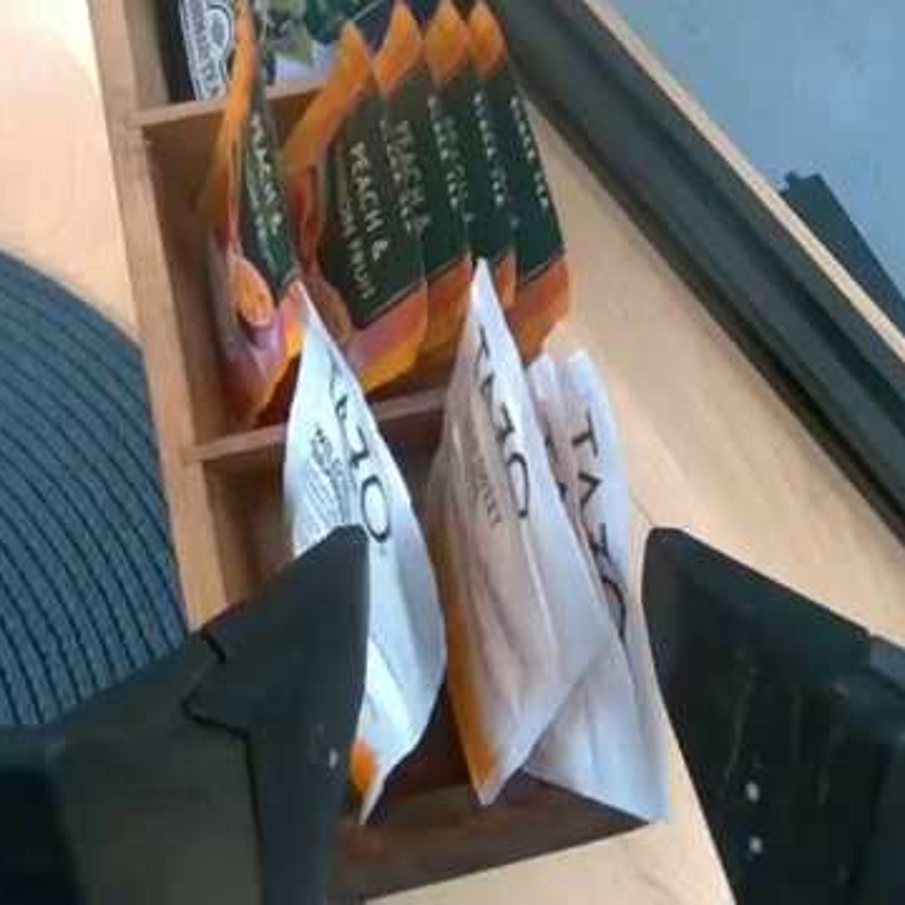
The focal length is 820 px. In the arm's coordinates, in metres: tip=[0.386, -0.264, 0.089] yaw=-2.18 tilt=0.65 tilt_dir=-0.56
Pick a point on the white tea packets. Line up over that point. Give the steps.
White tea packets: pixel (488, 514)
Where the gripper would land: (498, 602)
Error right in the image ~ -0.001 m
Error up in the image ~ 0.013 m
Image right, in the arm's axes = (cos(yaw), sin(yaw)) = (cos(-2.18), sin(-2.18)) = (-0.572, -0.820)
Image up, in the arm's axes = (-sin(yaw), cos(yaw)) = (0.820, -0.572)
Move = error right * image right + error up * image up = -0.001 * (-0.572, -0.820) + 0.013 * (0.820, -0.572) = (0.011, -0.007) m
New position = tip + move = (0.386, -0.264) + (0.011, -0.007) = (0.397, -0.271) m
Distance to move = sqrt(0.011**2 + (-0.007)**2) = 0.013 m
Already lined up (within 0.02 m)? 0.013 < 0.02, so yes
